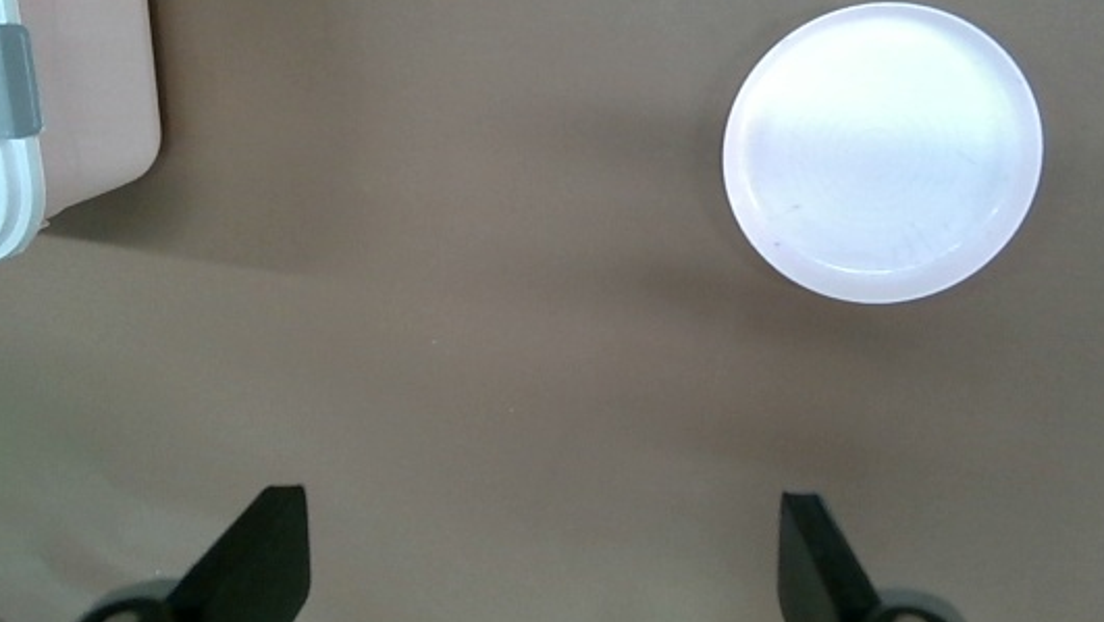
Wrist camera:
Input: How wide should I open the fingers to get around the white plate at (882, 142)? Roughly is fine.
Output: 0.18 m
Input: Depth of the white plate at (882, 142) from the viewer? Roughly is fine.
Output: 0.50 m
